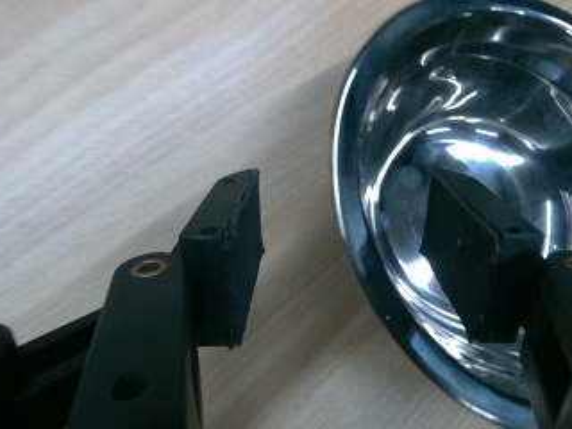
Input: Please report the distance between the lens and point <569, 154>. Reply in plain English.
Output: In camera coordinates, point <569, 154> has a depth of 14.6 centimetres.
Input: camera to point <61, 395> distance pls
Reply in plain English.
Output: Point <61, 395> has a depth from the camera of 6.7 centimetres.
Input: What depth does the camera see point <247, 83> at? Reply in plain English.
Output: Looking through the camera, point <247, 83> is about 15.2 centimetres away.
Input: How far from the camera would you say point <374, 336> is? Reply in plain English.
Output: From the viewpoint of this photo, point <374, 336> is 13.6 centimetres away.
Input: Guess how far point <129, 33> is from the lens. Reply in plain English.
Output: The image puts point <129, 33> at a depth of 14.9 centimetres.
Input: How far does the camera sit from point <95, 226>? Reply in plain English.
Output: In this image, the depth of point <95, 226> is roughly 13.0 centimetres.
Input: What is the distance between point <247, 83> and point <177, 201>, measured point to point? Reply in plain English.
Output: Point <247, 83> and point <177, 201> sit about 5.4 centimetres from each other.
